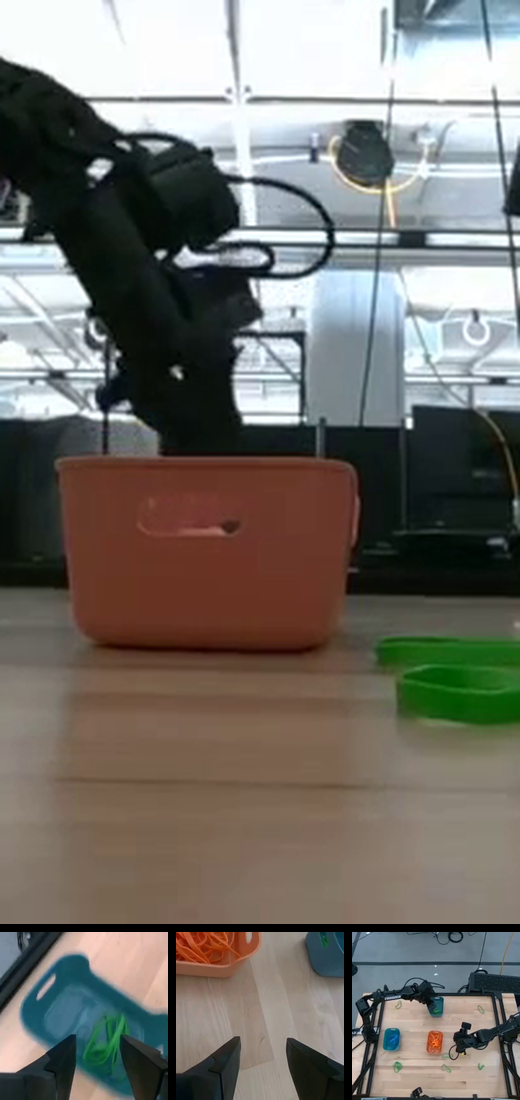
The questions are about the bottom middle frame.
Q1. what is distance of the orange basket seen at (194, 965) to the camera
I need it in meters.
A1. 0.139

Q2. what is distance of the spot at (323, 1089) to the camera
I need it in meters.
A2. 0.065

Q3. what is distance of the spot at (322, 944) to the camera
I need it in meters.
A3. 0.234

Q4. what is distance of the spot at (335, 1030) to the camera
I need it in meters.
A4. 0.255

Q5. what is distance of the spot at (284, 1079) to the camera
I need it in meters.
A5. 0.192

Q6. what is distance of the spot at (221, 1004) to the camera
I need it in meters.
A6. 0.181

